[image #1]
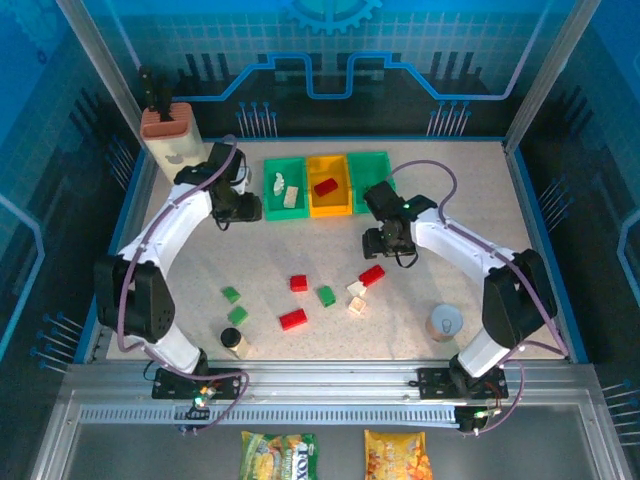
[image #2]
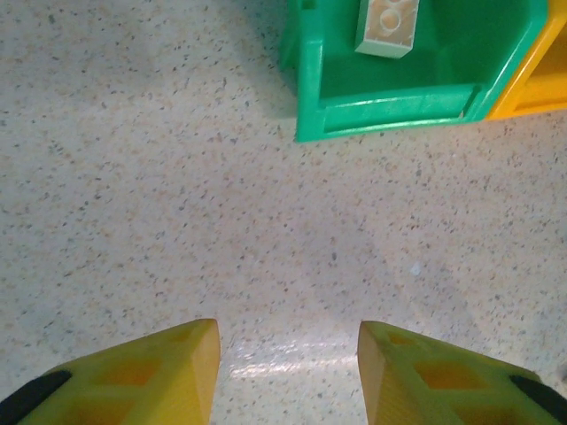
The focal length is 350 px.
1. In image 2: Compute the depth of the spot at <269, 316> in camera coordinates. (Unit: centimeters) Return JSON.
{"answer_cm": 24.3}
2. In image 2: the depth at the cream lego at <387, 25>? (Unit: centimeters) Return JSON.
{"answer_cm": 21.0}
